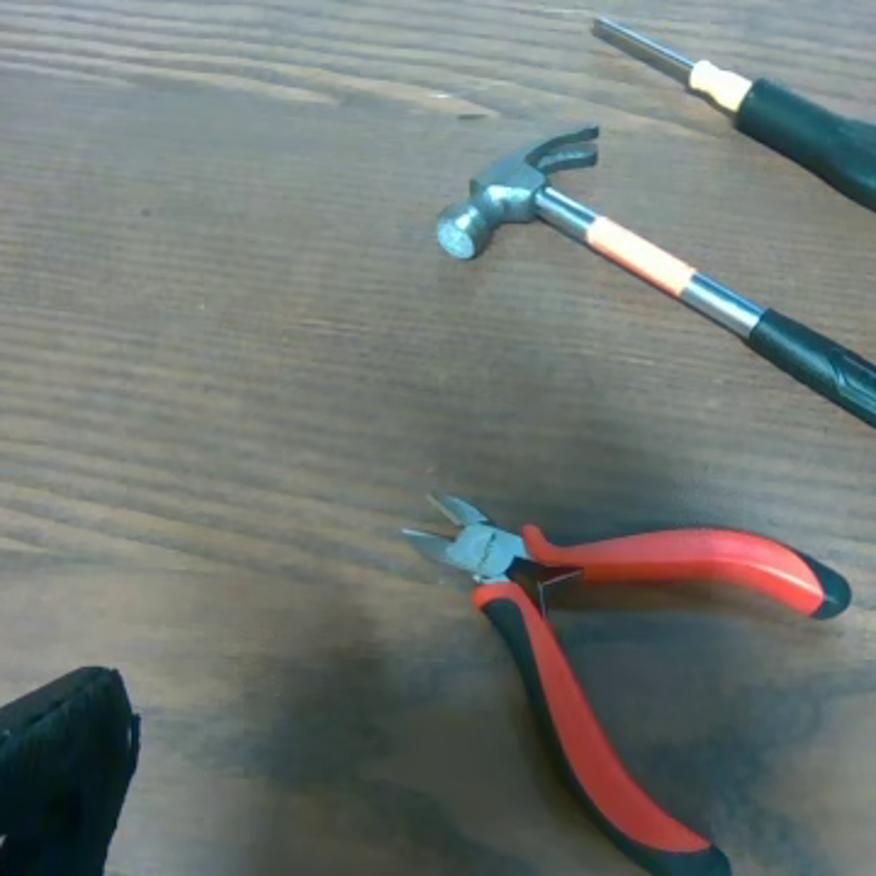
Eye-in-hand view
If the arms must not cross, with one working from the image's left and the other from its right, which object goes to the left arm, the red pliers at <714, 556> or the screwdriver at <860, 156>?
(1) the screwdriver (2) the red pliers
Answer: (2)
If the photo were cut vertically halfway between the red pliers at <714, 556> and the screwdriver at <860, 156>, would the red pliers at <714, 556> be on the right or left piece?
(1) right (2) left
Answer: (2)
